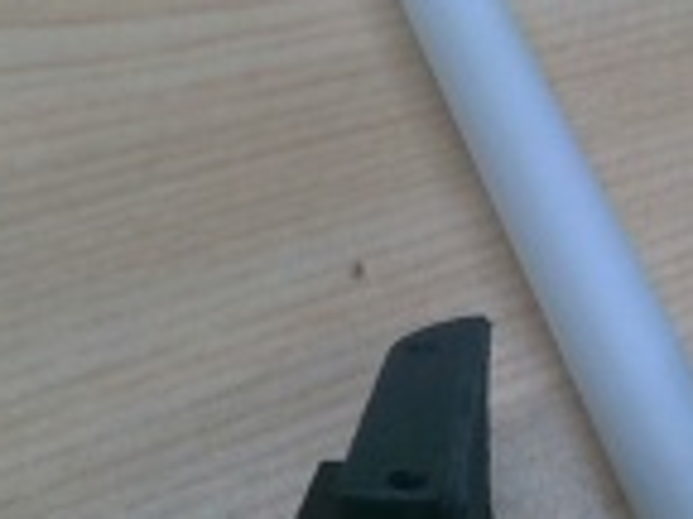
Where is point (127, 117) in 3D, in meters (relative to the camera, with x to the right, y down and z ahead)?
(-0.027, -0.018, 0.143)

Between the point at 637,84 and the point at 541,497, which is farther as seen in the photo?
the point at 637,84

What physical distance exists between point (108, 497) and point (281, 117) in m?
0.054

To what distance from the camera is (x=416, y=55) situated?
5.74 inches

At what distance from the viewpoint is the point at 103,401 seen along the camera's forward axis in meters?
0.123

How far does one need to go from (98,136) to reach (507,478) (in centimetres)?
6.9

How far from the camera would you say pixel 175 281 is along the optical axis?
131 millimetres

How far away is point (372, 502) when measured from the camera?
0.230 ft

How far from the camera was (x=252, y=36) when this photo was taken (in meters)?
0.149

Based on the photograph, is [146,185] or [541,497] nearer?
[541,497]

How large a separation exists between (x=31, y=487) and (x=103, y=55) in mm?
60

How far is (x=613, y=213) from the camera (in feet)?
0.406

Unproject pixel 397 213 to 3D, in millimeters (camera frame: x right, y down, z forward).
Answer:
(7, -6, 133)

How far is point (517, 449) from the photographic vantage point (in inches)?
4.55

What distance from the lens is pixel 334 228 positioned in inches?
5.22

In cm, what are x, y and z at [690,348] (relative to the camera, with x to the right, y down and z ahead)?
(4.1, 1.0, 12.0)

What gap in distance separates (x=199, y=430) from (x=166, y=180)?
34 mm

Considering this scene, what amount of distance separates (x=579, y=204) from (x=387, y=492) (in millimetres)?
61

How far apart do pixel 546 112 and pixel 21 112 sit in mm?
67

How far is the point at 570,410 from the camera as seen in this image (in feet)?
0.385
